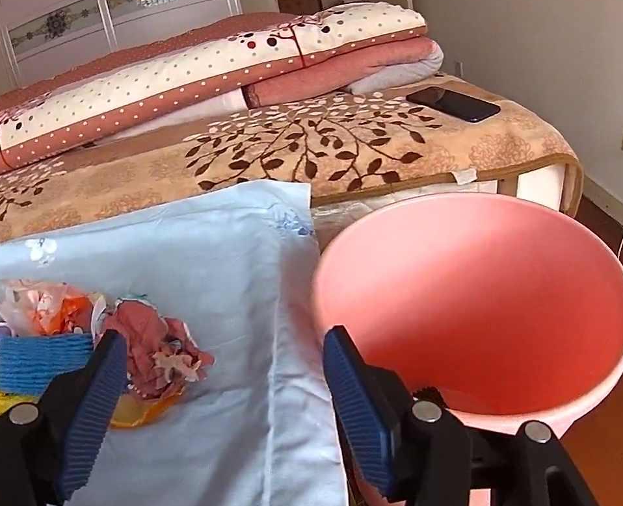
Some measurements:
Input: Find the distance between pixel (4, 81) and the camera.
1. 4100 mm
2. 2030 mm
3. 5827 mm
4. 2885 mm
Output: 2.
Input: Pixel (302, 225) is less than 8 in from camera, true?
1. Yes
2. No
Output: 2.
